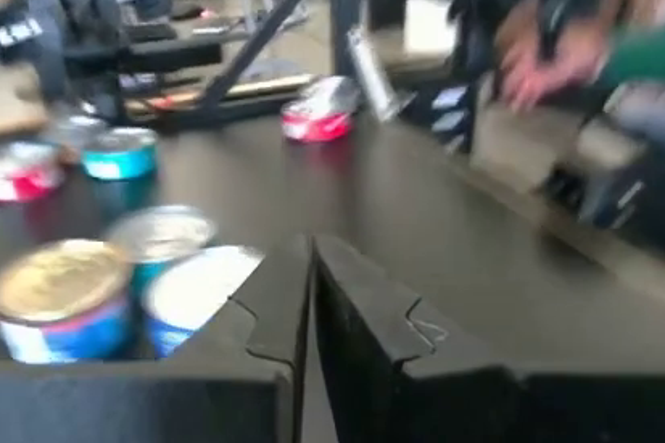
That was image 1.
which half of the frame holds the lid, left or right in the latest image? Left.
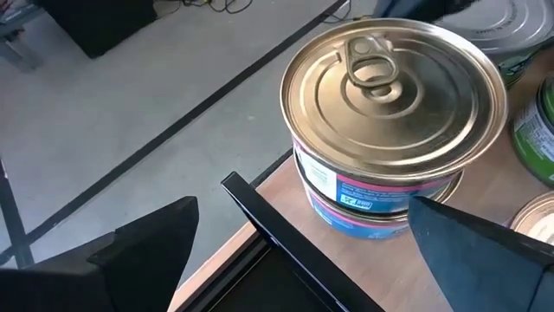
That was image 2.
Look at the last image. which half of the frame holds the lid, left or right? Right.
